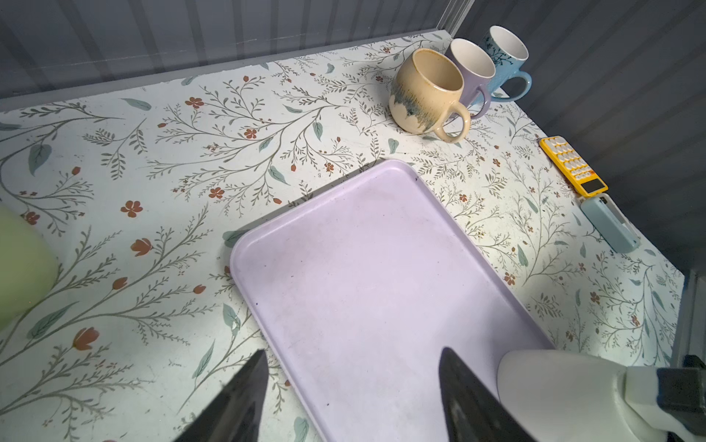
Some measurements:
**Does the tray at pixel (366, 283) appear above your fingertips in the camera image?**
yes

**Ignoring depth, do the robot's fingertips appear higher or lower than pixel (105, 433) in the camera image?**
higher

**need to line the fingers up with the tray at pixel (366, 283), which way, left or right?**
right

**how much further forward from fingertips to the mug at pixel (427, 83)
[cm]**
30.9

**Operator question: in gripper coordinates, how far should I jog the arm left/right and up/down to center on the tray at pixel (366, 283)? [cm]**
right 1.7 / down 9.6

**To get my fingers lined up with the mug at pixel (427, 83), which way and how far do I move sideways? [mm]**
right 103

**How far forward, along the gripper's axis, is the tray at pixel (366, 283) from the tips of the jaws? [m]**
0.159

